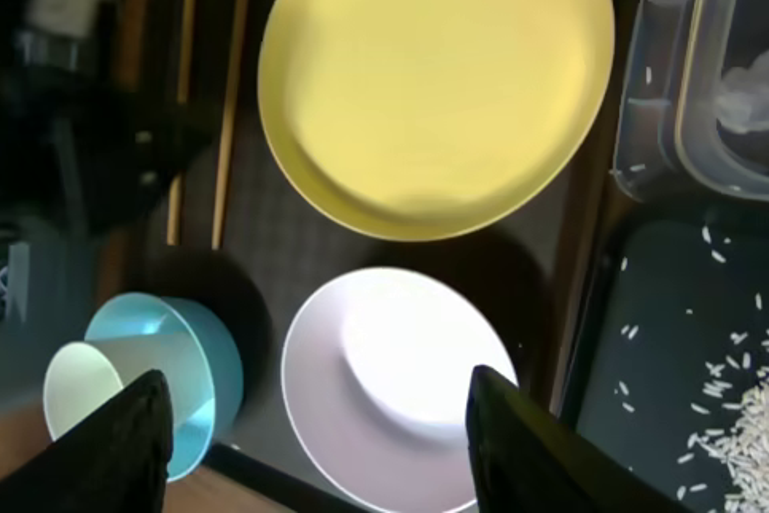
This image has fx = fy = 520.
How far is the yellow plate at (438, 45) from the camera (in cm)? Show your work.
Real span ≈ 18.2 cm
Opposite edges: (258, 90), (604, 90)
Span in pixels = 604 − 258 = 346 px
Depth = focal length × real span ÷ span in pixels = 520 × 18.2 ÷ 346 = 27.4 cm
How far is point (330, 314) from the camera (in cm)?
28.0
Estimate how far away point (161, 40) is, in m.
0.374
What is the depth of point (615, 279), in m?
0.240
